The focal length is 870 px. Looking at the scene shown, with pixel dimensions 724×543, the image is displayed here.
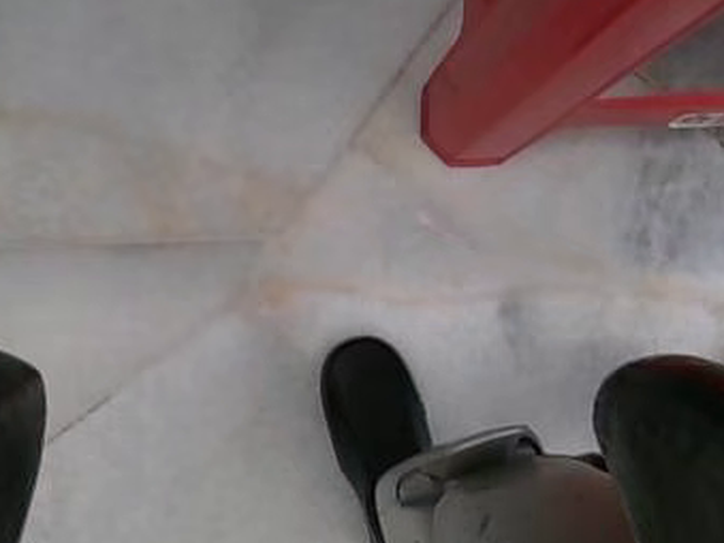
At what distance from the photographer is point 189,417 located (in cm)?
63.0

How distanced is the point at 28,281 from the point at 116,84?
15.9 centimetres

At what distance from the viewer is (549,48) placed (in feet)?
1.453

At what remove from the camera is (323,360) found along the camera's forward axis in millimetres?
643

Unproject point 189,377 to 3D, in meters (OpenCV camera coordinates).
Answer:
(-0.128, 0.078, 0.632)

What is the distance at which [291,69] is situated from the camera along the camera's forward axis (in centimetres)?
64.7

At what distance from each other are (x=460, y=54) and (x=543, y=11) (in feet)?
0.427

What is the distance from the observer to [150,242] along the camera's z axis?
0.633 metres

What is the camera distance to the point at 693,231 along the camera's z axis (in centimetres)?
67.1

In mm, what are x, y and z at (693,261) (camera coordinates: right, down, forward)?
(241, -6, 670)

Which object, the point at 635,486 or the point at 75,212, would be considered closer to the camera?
the point at 635,486

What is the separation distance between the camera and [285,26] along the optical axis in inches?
25.51

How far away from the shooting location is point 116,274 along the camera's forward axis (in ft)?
2.067

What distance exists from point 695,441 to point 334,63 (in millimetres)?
591

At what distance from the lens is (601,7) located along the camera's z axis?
1.283 feet

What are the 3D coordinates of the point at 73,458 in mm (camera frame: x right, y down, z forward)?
(-214, 138, 620)

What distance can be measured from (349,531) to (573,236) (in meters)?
0.273

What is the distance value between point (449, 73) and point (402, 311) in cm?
17.2

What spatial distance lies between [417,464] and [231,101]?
0.304 meters

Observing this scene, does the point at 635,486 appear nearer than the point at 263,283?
Yes
